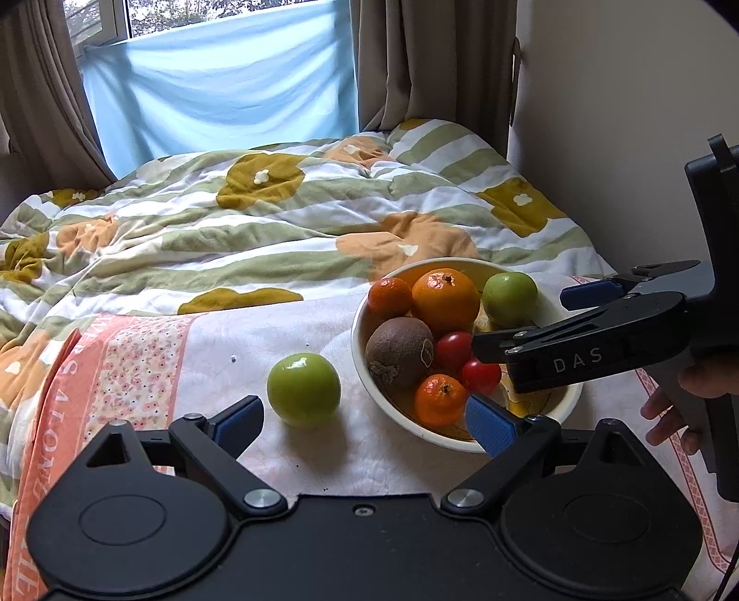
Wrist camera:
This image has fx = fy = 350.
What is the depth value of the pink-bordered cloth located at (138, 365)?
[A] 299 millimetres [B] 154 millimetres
[A] 299 millimetres
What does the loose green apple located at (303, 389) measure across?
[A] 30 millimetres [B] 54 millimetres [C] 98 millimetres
[B] 54 millimetres
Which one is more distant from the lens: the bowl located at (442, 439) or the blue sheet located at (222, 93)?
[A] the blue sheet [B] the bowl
[A] the blue sheet
